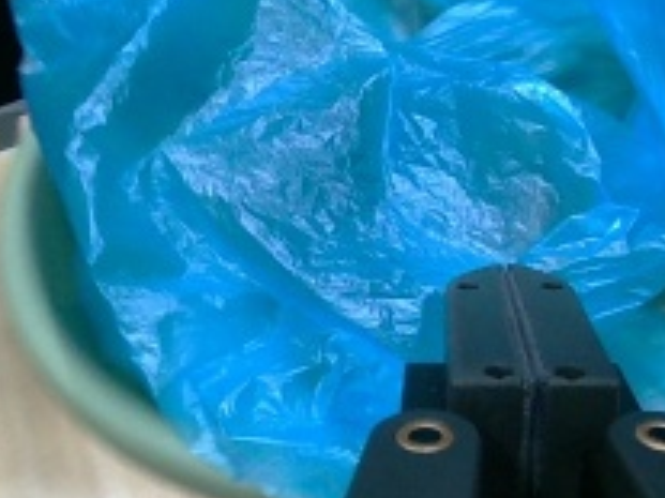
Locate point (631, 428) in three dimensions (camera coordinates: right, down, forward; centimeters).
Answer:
(3.1, 1.9, 6.8)

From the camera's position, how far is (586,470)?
0.074 m

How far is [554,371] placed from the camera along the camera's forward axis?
7.7 centimetres

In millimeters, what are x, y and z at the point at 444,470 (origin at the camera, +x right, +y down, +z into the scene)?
(11, 21, 65)

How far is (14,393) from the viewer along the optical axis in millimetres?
408

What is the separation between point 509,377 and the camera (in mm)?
79

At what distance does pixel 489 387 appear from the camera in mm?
77

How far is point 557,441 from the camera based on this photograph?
0.247ft

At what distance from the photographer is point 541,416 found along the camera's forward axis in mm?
76

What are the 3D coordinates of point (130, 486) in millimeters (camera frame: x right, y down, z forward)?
(-98, 117, 351)

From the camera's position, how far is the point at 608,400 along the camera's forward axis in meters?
0.074

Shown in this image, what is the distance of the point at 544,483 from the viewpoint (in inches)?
3.00
